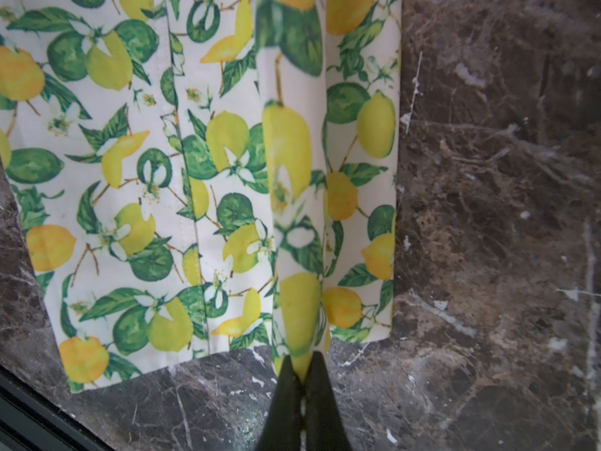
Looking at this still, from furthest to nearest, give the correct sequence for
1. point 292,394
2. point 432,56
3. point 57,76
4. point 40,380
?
1. point 40,380
2. point 57,76
3. point 432,56
4. point 292,394

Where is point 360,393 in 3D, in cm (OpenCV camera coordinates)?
(3.7, 9.6, 15.4)

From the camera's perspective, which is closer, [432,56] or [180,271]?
[432,56]

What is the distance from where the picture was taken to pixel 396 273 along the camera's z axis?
138mm

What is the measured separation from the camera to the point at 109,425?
0.628 ft

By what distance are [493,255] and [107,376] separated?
0.236 meters

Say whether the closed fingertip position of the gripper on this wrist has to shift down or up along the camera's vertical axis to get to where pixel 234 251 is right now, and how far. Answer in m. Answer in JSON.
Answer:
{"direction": "up", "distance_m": 0.035}

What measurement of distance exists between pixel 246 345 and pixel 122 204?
107mm

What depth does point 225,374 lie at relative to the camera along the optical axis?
0.547ft

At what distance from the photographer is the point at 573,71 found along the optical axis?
110mm

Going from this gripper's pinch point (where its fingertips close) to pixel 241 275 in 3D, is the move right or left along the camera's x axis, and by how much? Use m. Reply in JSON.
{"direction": "left", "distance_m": 0.035}

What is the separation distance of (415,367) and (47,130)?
245mm

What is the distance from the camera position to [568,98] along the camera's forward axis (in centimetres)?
11.2

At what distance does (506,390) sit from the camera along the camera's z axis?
0.139 m

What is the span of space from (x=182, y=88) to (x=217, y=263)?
0.092m

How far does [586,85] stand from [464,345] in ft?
0.426

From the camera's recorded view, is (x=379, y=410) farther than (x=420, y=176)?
Yes

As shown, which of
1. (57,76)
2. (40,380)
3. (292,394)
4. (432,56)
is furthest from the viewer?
(40,380)

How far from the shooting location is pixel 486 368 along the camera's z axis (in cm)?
13.9

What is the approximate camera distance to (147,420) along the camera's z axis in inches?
7.26

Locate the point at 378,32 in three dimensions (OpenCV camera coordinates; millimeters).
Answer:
(37, -84, 117)

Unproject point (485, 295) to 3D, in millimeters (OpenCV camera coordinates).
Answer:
(99, 35, 132)

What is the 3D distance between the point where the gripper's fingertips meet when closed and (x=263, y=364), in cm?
7.8

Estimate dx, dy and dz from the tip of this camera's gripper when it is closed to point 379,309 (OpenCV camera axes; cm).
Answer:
(4.2, -0.7, 4.2)

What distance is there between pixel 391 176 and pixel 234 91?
9.2cm

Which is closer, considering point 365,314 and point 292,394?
point 292,394

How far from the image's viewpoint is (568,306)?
0.127 meters
